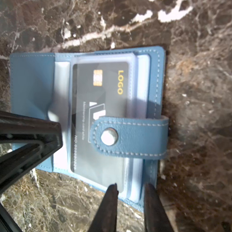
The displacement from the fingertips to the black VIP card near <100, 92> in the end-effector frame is 2.0 cm left, 4.1 cm up and 4.5 cm forward.
